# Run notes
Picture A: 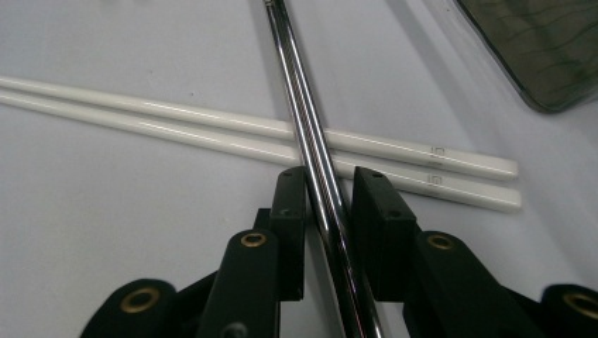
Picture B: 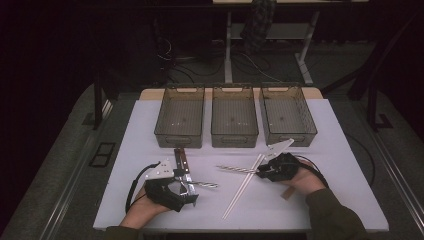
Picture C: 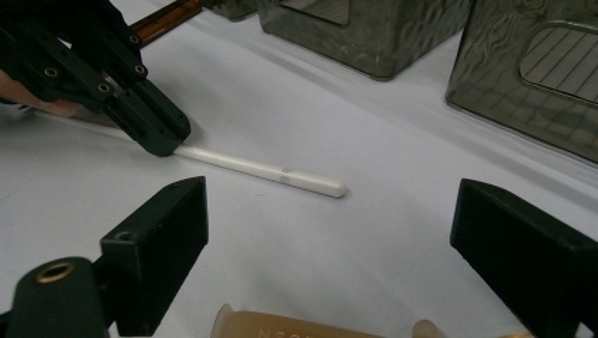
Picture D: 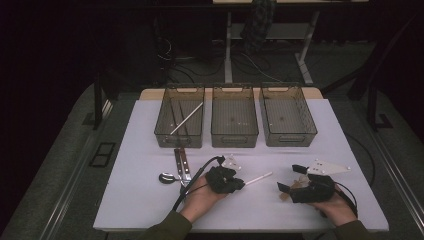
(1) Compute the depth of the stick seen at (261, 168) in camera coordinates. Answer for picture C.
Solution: The depth of the stick seen at (261, 168) is 177 mm.
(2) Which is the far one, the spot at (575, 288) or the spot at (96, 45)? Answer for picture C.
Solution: Of the spot at (575, 288) and the spot at (96, 45), the more distant from the viewpoint is the spot at (96, 45).
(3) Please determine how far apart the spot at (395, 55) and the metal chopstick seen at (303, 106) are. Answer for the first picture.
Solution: The distance of the spot at (395, 55) from the metal chopstick seen at (303, 106) is about 54 mm.
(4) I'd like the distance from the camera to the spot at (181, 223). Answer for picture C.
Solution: The camera's distance to the spot at (181, 223) comes out to 72 mm.
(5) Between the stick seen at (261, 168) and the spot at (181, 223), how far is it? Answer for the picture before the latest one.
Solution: Taking depth into account, the spot at (181, 223) and the stick seen at (261, 168) are 106 mm apart.
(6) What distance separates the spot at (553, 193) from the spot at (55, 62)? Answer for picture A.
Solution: The estimated distance from the spot at (55, 62) to the spot at (553, 193) is 213 mm.
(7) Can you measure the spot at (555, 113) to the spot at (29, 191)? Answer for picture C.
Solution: Measured in 3D, the distance from the spot at (555, 113) to the spot at (29, 191) is 301 mm.
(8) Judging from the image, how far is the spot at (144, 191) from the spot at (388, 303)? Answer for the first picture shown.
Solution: The Euclidean distance from the spot at (144, 191) to the spot at (388, 303) measures 93 mm.
